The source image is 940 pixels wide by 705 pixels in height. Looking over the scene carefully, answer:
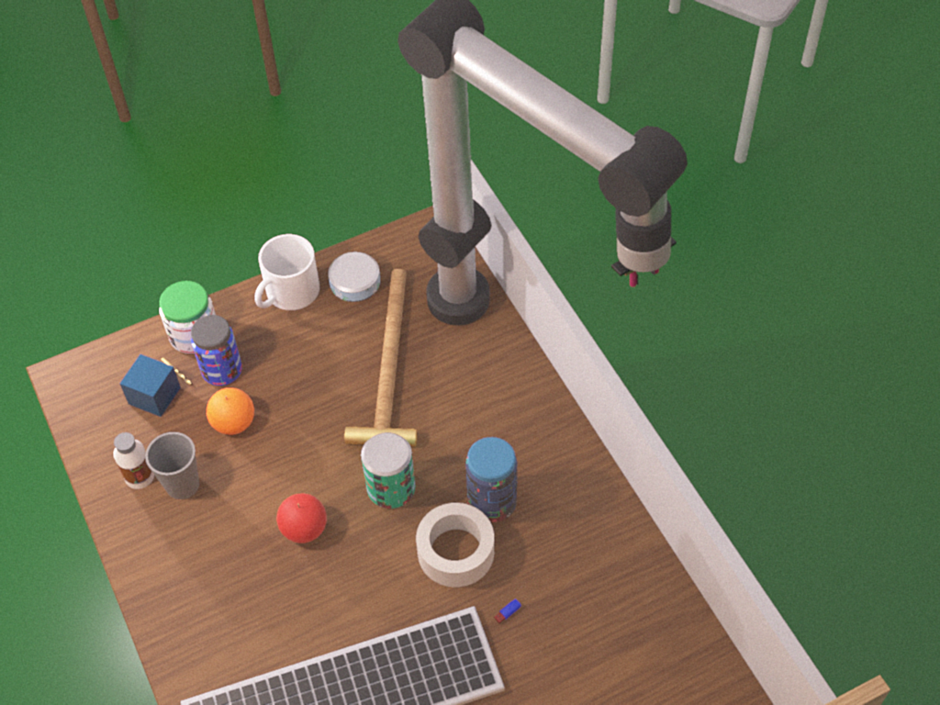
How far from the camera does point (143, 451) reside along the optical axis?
2.124 m

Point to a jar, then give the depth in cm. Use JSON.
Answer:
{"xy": [492, 478], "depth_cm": 201.4}

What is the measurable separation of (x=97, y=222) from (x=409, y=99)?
0.827m

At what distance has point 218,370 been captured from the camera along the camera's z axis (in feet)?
7.326

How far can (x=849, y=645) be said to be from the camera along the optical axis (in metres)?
2.700

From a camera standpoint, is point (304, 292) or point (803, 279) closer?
point (304, 292)

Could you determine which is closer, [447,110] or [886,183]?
[447,110]

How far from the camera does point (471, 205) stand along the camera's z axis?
2.139m

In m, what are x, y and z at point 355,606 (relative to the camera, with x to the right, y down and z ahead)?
(-0.167, 0.371, 2.054)

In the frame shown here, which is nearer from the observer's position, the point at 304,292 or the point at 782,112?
the point at 304,292

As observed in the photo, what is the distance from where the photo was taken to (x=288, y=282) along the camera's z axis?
7.530 ft

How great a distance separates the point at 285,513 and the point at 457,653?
1.067 ft

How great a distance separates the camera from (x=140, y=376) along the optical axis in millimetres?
2215

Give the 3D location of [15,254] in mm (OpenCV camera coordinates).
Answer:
(-1063, -228, 3287)

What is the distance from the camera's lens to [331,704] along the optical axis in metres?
1.957

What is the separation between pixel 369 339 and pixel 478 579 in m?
0.470

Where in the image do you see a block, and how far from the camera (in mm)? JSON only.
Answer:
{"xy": [150, 385], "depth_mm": 2206}

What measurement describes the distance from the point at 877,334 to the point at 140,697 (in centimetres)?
173.0

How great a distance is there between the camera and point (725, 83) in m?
3.548
